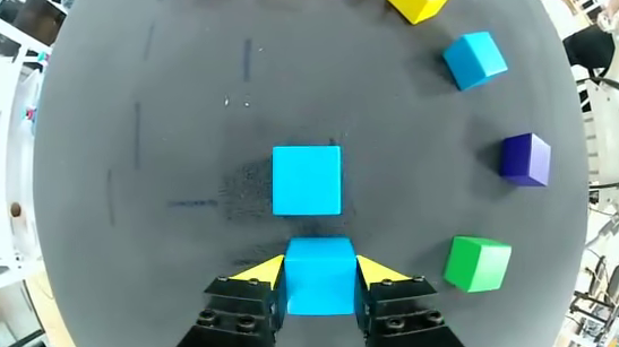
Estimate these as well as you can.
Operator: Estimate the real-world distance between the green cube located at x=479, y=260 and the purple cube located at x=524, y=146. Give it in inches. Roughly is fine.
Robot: Roughly 3 in.
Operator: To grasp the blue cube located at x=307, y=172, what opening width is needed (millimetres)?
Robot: Probably around 29 mm.
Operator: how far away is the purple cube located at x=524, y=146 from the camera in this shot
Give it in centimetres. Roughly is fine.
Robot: Close to 12 cm.
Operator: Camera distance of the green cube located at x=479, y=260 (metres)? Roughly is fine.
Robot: The camera is 0.11 m from the green cube located at x=479, y=260.
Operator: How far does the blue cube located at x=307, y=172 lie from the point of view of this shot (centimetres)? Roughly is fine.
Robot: That's 10 cm.
